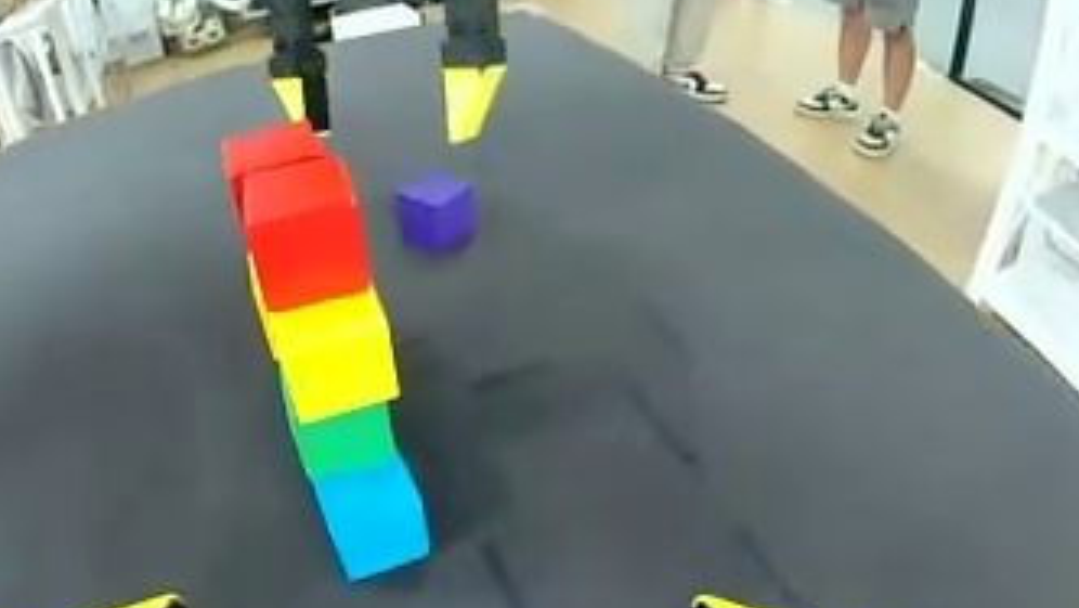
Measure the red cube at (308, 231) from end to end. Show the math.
Physical size ≈ 3.1 cm
Opposite edges: (248, 247), (361, 219)
Apparent size = √((361 − 248)² + (247 − 219)²) = 116 px
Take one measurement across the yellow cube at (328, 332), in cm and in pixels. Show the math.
Physical size ≈ 3.2 cm
Opposite edges: (270, 348), (386, 317)
Apparent size = √((386 − 270)² + (348 − 317)²) = 120 px
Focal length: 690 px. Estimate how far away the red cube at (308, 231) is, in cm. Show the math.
Distance = focal length × physical size ÷ apparent size = 690 × 3.1 ÷ 116 = 18.4 cm
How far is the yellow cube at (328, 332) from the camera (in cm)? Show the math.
Distance = focal length × physical size ÷ apparent size = 690 × 3.2 ÷ 120 = 18.4 cm
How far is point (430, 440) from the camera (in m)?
0.27
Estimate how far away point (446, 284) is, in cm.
33.7
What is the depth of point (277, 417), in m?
0.28
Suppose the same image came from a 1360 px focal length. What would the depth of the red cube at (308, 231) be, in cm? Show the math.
Distance = focal length × physical size ÷ apparent size = 1360 × 3.1 ÷ 116 = 36.3 cm
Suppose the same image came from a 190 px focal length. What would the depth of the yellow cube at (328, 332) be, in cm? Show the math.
Distance = focal length × physical size ÷ apparent size = 190 × 3.2 ÷ 120 = 5.1 cm
